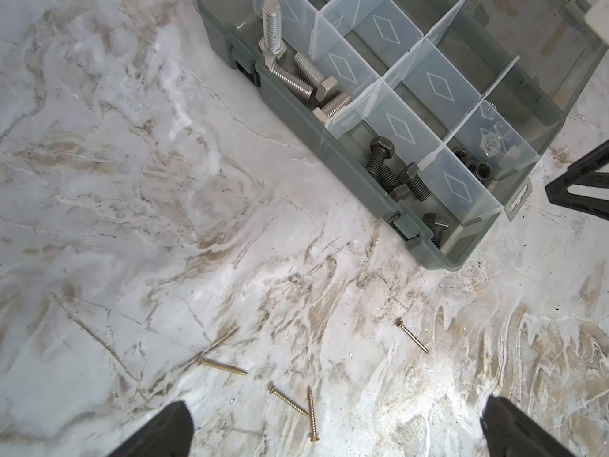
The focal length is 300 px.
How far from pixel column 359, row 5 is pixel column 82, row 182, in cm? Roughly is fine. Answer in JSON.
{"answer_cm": 29}
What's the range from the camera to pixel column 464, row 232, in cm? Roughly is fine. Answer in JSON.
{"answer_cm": 28}
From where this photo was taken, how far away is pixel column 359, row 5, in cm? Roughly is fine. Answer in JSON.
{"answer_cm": 30}
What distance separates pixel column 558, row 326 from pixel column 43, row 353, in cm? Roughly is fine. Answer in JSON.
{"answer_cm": 46}
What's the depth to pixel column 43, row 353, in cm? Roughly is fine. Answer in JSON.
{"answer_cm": 24}
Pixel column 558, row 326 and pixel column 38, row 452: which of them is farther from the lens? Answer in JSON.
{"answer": "pixel column 558, row 326"}
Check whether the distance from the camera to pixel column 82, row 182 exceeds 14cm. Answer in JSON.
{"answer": true}
